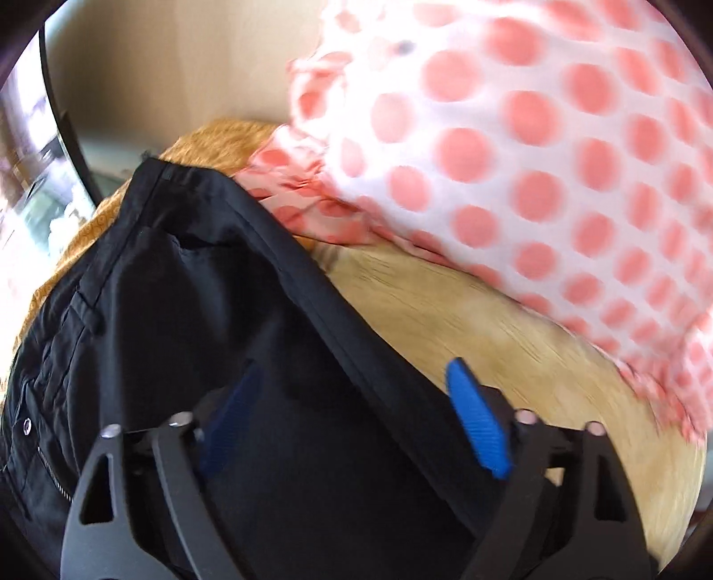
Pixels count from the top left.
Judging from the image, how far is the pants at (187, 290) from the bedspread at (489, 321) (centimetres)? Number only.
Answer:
17.5
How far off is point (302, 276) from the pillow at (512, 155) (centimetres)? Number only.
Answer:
12.2
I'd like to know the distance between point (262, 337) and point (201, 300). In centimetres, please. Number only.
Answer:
3.9
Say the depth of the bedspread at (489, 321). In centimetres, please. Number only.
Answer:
15.3
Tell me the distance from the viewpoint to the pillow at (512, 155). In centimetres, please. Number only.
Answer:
11.2
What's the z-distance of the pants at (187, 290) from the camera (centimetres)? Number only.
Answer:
12.7
